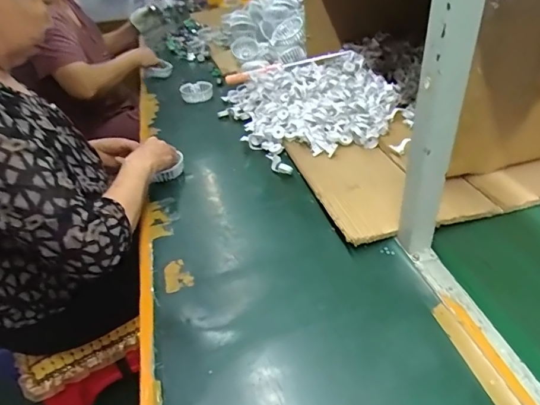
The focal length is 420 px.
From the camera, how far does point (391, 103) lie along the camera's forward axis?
3.143 feet

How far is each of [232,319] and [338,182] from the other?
1.138 ft

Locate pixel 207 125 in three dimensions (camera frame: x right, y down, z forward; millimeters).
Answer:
(-161, -199, 1076)

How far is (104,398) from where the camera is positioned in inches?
36.64

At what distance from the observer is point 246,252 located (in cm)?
68.6

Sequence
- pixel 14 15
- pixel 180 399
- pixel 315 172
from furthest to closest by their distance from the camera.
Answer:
pixel 315 172 > pixel 14 15 > pixel 180 399

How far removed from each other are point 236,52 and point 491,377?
123.8 centimetres

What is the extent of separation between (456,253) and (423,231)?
122 millimetres

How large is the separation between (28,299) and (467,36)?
0.71m

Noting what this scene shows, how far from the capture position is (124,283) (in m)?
0.71

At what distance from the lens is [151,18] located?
1281 millimetres

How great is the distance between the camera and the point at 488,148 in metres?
0.71

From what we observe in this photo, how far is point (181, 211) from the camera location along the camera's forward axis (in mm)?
785

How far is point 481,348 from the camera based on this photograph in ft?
1.65

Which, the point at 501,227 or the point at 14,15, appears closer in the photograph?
the point at 14,15

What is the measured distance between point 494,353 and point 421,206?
0.20 meters

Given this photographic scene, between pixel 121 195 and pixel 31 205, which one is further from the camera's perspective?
pixel 121 195

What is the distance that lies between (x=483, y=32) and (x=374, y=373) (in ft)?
1.58

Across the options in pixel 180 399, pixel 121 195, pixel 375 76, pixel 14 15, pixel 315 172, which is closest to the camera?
pixel 180 399

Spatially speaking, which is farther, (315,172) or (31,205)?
(315,172)

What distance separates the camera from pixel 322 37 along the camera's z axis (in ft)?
3.89

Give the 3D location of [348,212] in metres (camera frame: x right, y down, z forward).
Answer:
(0.136, 0.017, 0.722)

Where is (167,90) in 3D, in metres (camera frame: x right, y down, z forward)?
(-0.303, -0.331, 1.236)
